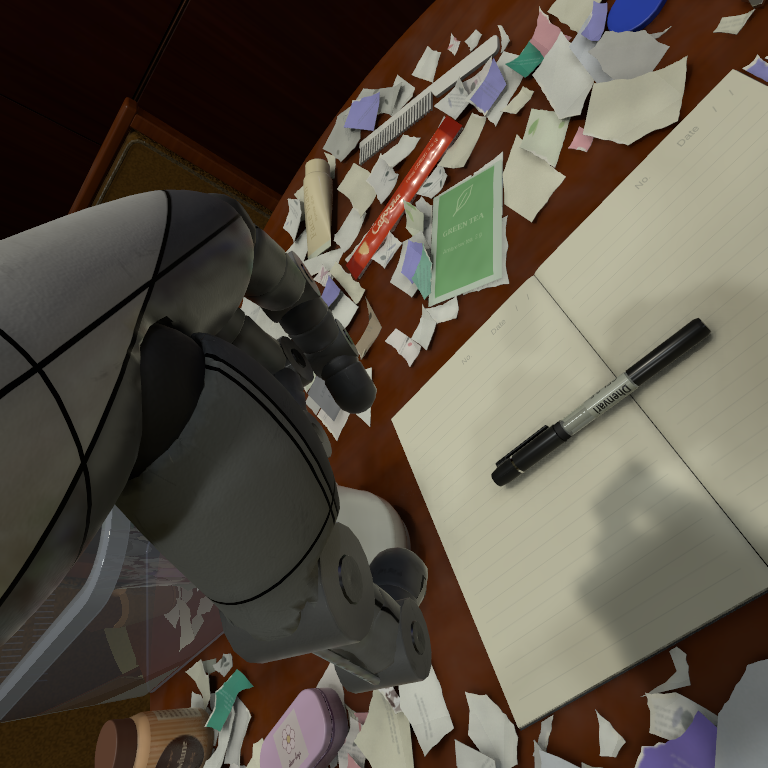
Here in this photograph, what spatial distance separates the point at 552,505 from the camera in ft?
1.002

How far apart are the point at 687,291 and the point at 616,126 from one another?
0.410ft

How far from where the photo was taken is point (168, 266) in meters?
0.093

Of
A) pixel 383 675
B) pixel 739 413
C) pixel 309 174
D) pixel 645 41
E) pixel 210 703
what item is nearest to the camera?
pixel 383 675

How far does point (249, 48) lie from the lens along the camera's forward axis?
4.124ft

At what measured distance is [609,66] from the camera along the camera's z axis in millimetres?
357

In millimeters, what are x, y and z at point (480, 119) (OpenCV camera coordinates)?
(74, -202, 442)

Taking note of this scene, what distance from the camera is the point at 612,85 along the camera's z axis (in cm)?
35.0

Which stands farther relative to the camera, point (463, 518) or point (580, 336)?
point (463, 518)

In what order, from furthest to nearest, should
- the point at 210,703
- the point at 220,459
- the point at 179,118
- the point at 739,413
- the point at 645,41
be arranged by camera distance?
the point at 179,118, the point at 210,703, the point at 645,41, the point at 739,413, the point at 220,459

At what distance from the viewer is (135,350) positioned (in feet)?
0.257

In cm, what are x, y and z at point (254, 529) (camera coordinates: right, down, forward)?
(-2.0, 2.2, 8.9)

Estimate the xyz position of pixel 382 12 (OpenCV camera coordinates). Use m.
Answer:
(-0.003, -0.812, 1.269)

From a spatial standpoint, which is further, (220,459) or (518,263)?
(518,263)

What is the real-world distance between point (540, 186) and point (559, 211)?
0.028 meters

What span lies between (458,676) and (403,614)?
22.3cm

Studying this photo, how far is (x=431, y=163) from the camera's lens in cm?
46.9

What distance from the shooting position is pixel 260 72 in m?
1.299

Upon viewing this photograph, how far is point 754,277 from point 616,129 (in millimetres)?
136

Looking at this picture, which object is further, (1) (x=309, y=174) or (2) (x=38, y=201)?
(2) (x=38, y=201)

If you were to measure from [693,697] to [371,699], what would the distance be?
192 mm

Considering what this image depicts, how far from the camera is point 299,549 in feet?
0.312
